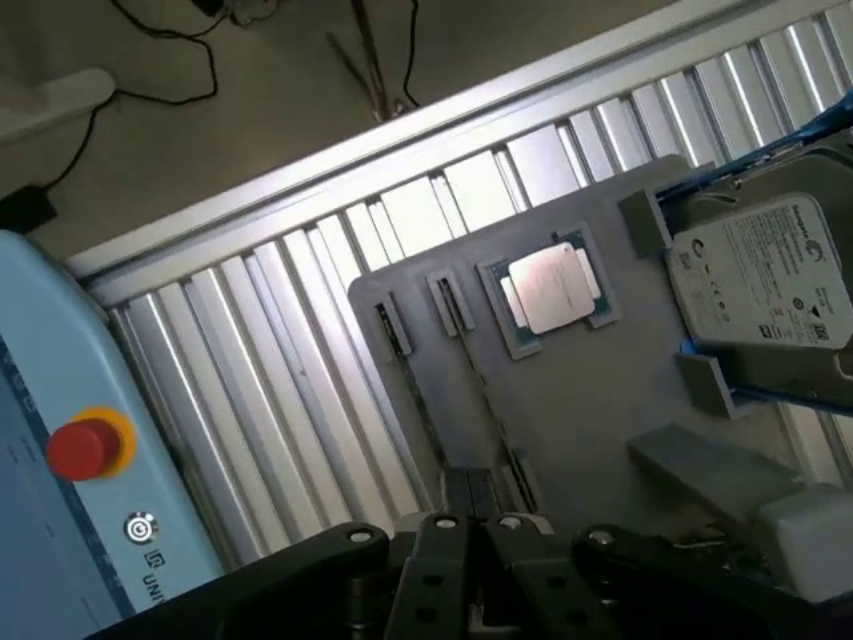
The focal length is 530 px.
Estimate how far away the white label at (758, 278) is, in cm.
22.6
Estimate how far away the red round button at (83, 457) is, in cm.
25.6
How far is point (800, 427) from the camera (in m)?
0.31
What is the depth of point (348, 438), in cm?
31.1
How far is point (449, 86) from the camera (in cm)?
113.7
